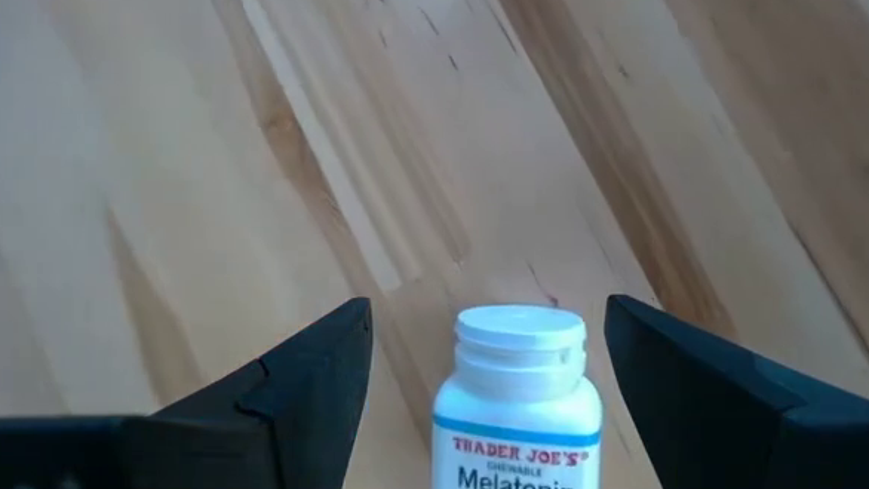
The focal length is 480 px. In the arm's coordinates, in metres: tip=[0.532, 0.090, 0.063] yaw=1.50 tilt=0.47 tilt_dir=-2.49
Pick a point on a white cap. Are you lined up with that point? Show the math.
White cap: pixel (524, 328)
Going straight down, the gripper lands at: (535, 285)
Gap right in the image ≈ 0.002 m
Gap up in the image ≈ -0.008 m
Image right, in the arm's axes = (cos(yaw), sin(yaw)) = (cos(1.50), sin(1.50)) = (0.071, 0.997)
Image up, in the arm's axes = (-sin(yaw), cos(yaw)) = (-0.997, 0.071)
Move = gap right × image right + gap up × image up = 0.002 × (0.071, 0.997) + (-0.008) × (-0.997, 0.071) = (0.008, 0.001) m
Goal = tip + move = (0.532, 0.090) + (0.008, 0.001) = (0.540, 0.091) m
Length of the move = √(0.008² + 0.001²) = 0.008 m
Lined up (within 0.02 m)? 0.008 < 0.02, so yes
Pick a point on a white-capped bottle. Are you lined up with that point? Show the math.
White-capped bottle: pixel (518, 403)
Going straight down, the gripper lands at: (535, 285)
Gap right in the image ≈ 0.002 m
Gap up in the image ≈ -0.027 m
Image right, in the arm's axes = (cos(yaw), sin(yaw)) = (cos(1.50), sin(1.50)) = (0.071, 0.997)
Image up, in the arm's axes = (-sin(yaw), cos(yaw)) = (-0.997, 0.071)
Move = gap right × image right + gap up × image up = 0.002 × (0.071, 0.997) + (-0.027) × (-0.997, 0.071) = (0.027, 0.000) m
Goal = tip + move = (0.532, 0.090) + (0.027, 0.000) = (0.559, 0.090) m
Length of the move = √(0.027² + 0.000²) = 0.027 m
Lined up (within 0.02 m)? 0.027 ≥ 0.02, so no
